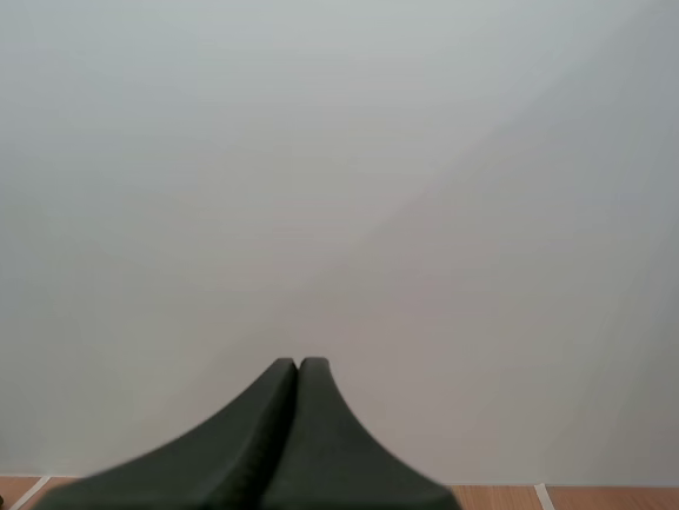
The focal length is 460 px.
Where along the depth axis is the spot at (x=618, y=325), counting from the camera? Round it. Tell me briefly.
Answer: I'd say 47 cm.
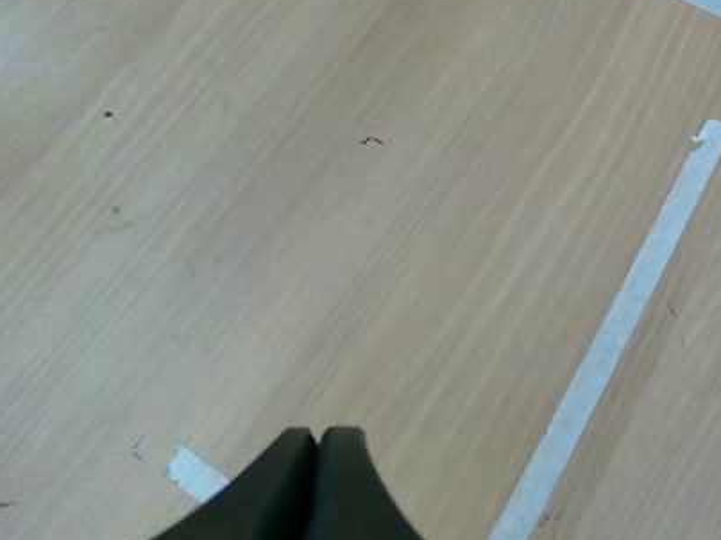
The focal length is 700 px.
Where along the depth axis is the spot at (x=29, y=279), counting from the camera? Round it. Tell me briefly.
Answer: I'd say 29 cm.
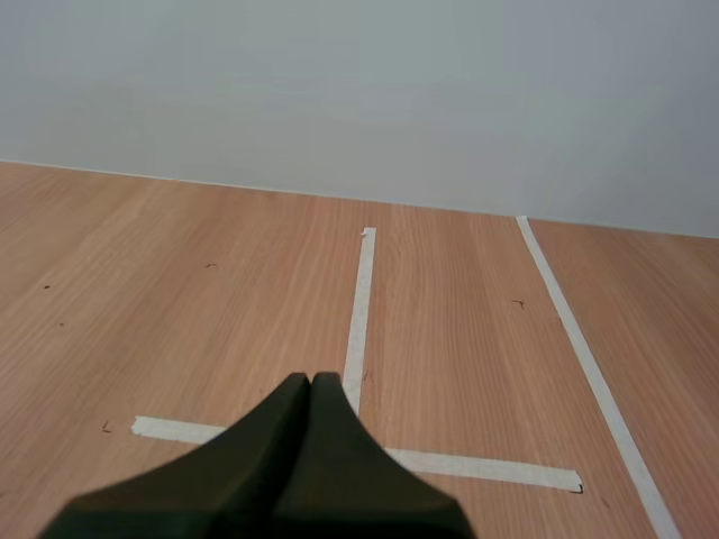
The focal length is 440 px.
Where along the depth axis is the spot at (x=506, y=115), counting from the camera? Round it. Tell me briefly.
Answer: I'd say 41 cm.
